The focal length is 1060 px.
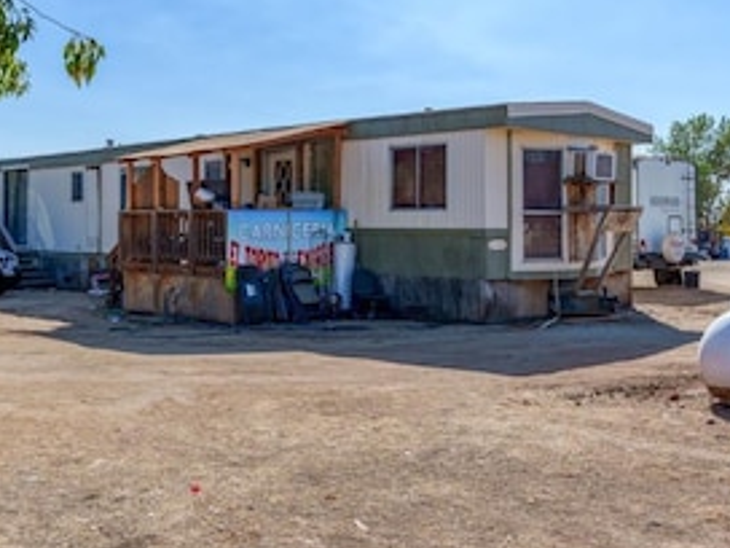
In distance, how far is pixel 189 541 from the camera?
15.1 ft

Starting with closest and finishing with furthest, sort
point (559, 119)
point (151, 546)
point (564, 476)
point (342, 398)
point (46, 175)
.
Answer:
point (151, 546), point (564, 476), point (342, 398), point (559, 119), point (46, 175)

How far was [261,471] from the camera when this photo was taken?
5832 mm

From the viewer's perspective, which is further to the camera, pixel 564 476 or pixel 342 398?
pixel 342 398

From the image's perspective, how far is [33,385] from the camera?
887cm

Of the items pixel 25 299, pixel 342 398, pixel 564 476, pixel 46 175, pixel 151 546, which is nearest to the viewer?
pixel 151 546

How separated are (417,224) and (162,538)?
11191 millimetres

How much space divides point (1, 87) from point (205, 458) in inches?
167

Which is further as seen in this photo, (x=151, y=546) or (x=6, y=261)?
(x=6, y=261)

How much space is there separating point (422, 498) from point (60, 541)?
176 centimetres

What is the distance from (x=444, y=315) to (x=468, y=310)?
46 centimetres

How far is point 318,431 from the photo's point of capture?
6.94 m

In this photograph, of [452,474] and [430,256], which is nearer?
[452,474]

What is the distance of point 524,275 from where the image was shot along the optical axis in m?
14.9

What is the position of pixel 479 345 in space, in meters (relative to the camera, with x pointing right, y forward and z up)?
(1.28, 12.05, -0.79)

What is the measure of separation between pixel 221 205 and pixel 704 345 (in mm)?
11007

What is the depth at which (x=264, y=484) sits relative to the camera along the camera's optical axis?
5.55 meters

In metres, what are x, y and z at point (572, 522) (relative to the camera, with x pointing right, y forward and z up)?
(0.95, 4.97, -1.13)

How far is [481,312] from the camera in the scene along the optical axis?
14.8 m

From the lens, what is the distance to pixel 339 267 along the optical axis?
16.1 metres

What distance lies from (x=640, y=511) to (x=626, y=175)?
11923 mm

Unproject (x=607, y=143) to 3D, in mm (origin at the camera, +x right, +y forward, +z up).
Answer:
(3696, 16141, 1994)

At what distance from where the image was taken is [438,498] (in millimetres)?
5340
